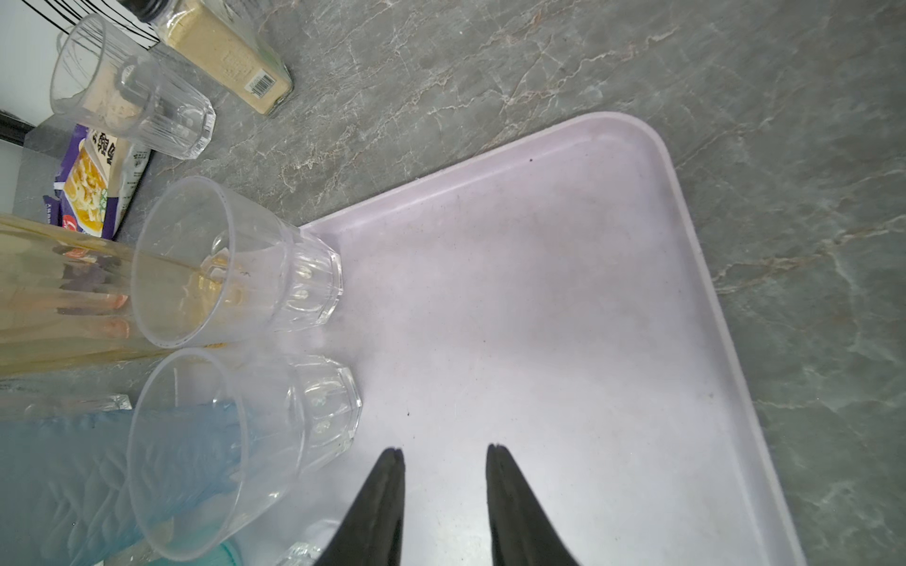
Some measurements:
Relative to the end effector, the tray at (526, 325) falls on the right.
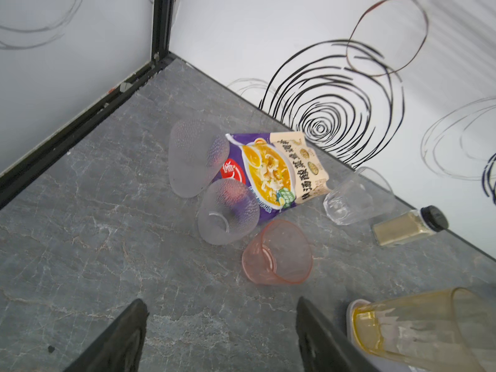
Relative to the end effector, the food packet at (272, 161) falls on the right.
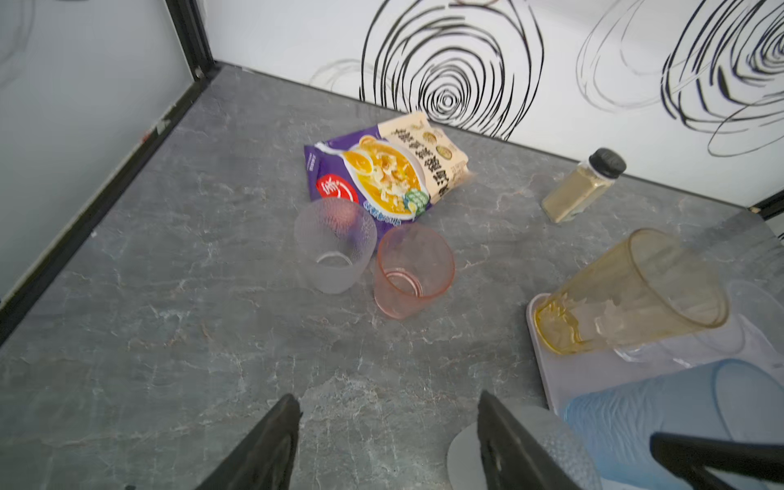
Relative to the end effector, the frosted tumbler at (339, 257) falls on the left.
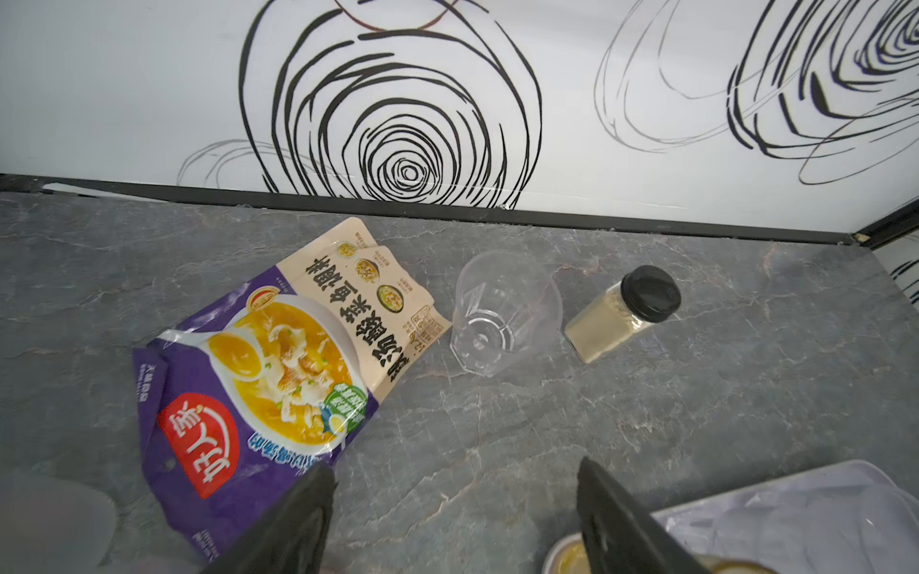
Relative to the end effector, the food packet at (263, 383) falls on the left.
